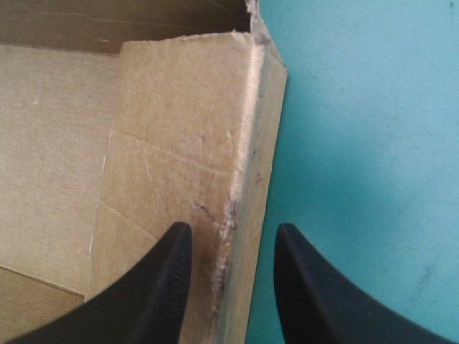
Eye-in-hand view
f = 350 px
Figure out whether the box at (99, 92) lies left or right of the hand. Left.
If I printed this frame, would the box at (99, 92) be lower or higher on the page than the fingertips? Higher.
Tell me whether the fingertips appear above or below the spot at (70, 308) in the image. Above.
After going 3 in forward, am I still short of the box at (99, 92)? Yes.
